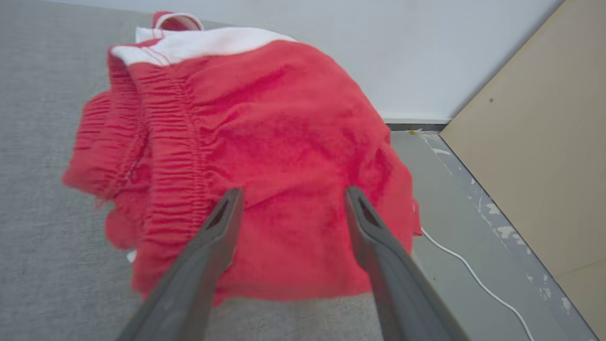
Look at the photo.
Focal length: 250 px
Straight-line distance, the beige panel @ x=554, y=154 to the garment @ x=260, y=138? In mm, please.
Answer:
923mm
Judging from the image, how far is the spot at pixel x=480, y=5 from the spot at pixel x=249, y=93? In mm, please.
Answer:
763mm
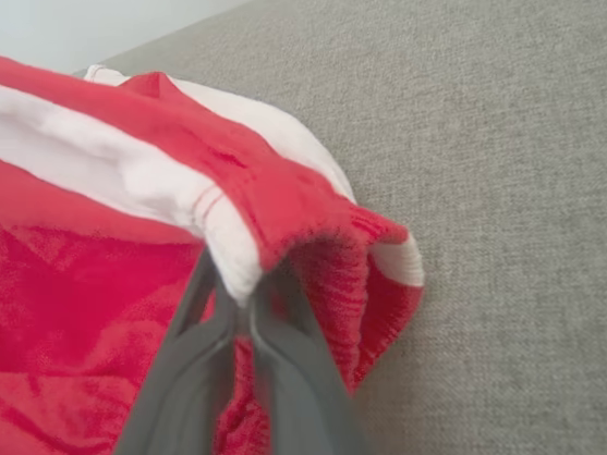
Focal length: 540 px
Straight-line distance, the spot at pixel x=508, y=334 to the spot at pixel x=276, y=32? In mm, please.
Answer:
231mm
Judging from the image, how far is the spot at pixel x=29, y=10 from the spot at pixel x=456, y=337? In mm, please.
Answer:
649mm
